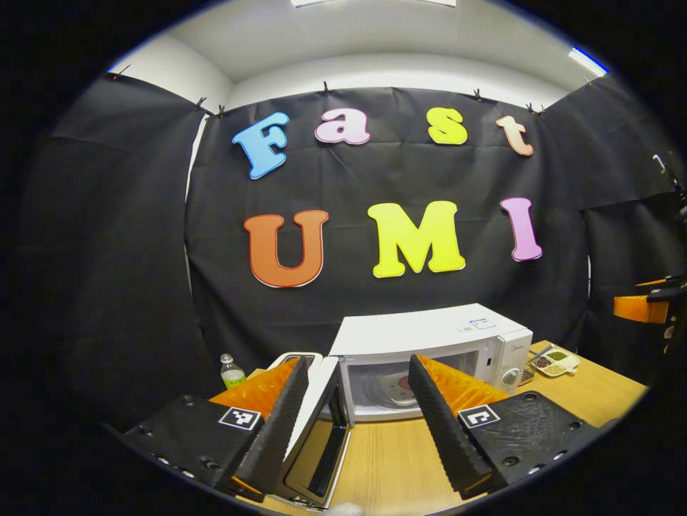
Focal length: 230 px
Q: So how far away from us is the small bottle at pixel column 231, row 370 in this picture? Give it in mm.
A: 413 mm.
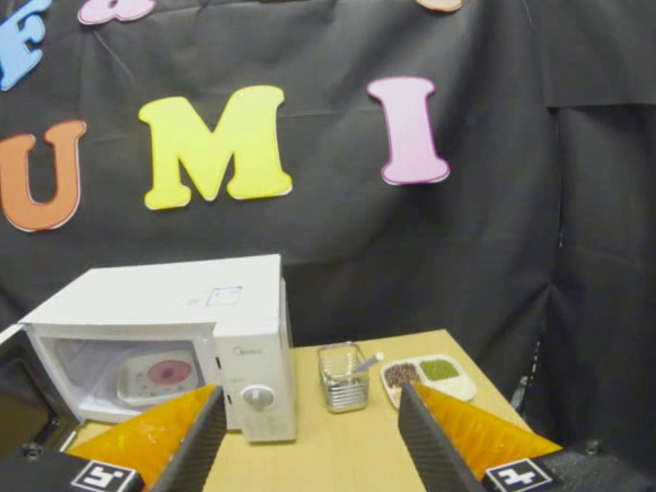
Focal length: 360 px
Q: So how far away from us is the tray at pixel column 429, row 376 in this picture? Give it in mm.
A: 611 mm.
